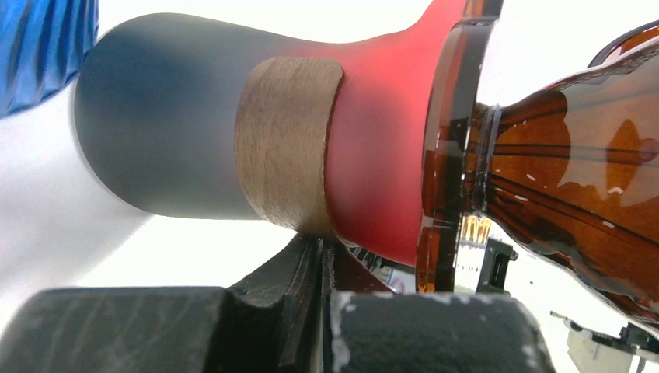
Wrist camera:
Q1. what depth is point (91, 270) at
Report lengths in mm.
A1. 140 mm.

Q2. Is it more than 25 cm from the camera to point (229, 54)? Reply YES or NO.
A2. NO.

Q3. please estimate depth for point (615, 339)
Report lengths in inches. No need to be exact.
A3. 17 in.

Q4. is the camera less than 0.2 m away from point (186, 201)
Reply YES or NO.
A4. YES.

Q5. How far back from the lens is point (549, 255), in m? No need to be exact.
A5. 0.08 m.

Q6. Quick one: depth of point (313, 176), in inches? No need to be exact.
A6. 4 in.

